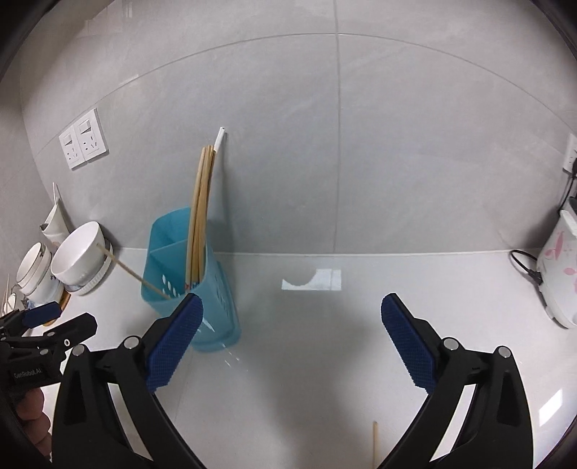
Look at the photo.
Query: i need the depth for the point at (338,405)
Use cm. Digits only.
Result: 19.3
Query: i need the depth for the point at (407,383)
Use cm. Digits only.
Result: 19.8
Query: i need the depth for the point at (163,162)
Use cm. Digits only.
Result: 27.5
Query: i need the depth for the point at (260,82)
Use cm. Digits only.
Result: 20.4
Query: i need the depth for the point at (273,383)
Use cm. Digits only.
Result: 21.9
Query: i need the depth for the point at (296,122)
Use cm. Digits only.
Result: 23.3
